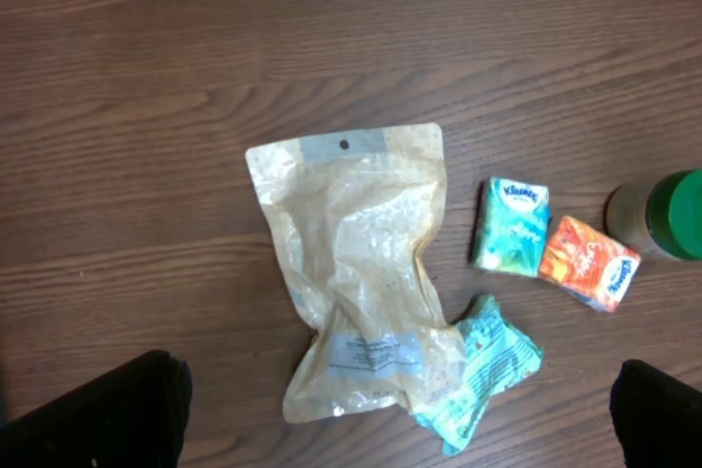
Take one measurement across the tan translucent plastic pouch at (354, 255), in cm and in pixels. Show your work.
Physical size ≈ 21.6 cm
Endpoints: (342, 133), (371, 409)
Size in pixels = √((371 − 342)² + (409 − 133)²) = 278 px
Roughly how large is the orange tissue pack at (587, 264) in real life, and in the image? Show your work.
Physical size ≈ 7.3 cm
Endpoints: (549, 242), (627, 288)
Size in pixels = √((627 − 549)² + (288 − 242)²) = 91 px
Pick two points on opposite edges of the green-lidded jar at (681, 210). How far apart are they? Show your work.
Physical size ≈ 6.3 cm
Endpoints: (681, 172), (681, 259)
Size in pixels = 259 − 172 = 87 px
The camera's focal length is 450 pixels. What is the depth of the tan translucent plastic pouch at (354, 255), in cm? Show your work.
Distance from the camera = focal length × physical size ÷ size in pixels = 450 × 21.6 ÷ 278 = 35.0 cm
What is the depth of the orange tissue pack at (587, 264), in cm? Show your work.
Distance from the camera = focal length × physical size ÷ size in pixels = 450 × 7.3 ÷ 91 = 36.1 cm
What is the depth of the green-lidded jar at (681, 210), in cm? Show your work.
Distance from the camera = focal length × physical size ÷ size in pixels = 450 × 6.3 ÷ 87 = 32.6 cm
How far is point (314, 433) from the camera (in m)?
0.37
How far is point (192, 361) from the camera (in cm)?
36.9
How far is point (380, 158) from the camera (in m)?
0.34
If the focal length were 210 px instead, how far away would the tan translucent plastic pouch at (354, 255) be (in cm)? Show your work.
Distance from the camera = focal length × physical size ÷ size in pixels = 210 × 21.6 ÷ 278 = 16.3 cm
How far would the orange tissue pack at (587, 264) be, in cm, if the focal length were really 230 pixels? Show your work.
Distance from the camera = focal length × physical size ÷ size in pixels = 230 × 7.3 ÷ 91 = 18.5 cm
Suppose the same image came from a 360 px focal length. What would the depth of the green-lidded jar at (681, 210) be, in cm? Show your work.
Distance from the camera = focal length × physical size ÷ size in pixels = 360 × 6.3 ÷ 87 = 26.1 cm
